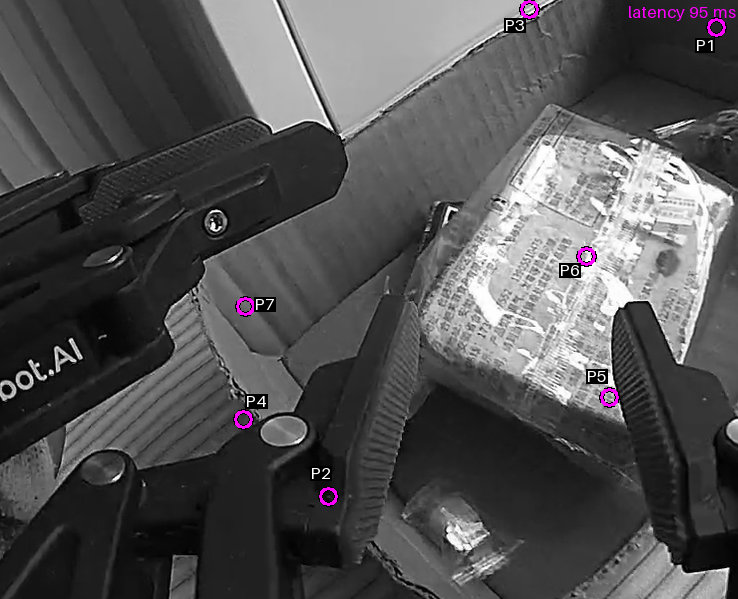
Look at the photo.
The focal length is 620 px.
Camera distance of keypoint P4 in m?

0.254 meters.

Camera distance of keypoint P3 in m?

0.384 meters.

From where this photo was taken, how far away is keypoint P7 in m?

0.242 meters.

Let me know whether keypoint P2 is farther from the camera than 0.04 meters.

Yes.

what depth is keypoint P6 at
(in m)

0.181 meters.

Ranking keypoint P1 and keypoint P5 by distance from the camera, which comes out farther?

Keypoint P1.

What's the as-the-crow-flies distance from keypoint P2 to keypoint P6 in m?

0.131 meters.

